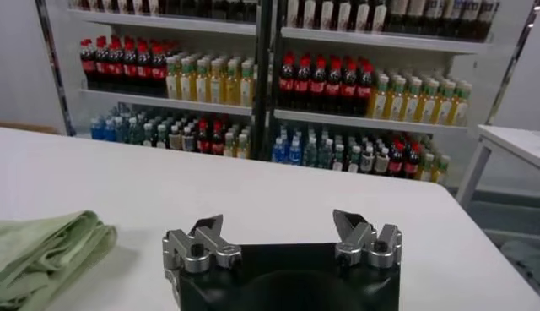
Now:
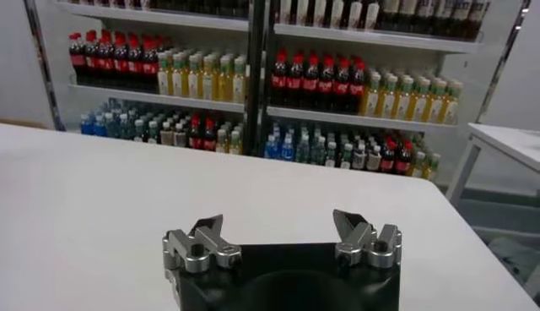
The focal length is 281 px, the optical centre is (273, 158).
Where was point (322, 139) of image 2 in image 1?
[330, 142]
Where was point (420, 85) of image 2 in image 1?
[429, 87]
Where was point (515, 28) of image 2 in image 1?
[528, 26]
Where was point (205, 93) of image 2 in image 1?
[213, 97]
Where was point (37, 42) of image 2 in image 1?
[49, 48]
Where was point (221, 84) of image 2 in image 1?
[228, 87]
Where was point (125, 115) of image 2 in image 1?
[134, 119]
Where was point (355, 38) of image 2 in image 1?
[362, 40]
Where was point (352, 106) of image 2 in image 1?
[359, 109]
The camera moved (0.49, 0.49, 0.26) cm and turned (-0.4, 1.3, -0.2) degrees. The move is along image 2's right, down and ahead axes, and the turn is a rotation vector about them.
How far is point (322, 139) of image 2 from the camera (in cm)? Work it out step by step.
Same point in image 1: (330, 142)
Lens distortion: small
With the camera's turn undone = (330, 142) rotated by (0.4, -1.3, 0.2) degrees = (323, 140)
Shift in x = 323 - 322 = 1 px, too small to triangulate
Depth by eye ~ 136.2 cm
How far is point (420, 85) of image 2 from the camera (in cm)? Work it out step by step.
Same point in image 1: (429, 87)
Lens distortion: small
With the camera's turn undone = (429, 87) rotated by (0.4, -1.3, 0.2) degrees = (421, 86)
Shift in x = 421 - 420 = 1 px, too small to triangulate
Depth by eye ~ 124.5 cm
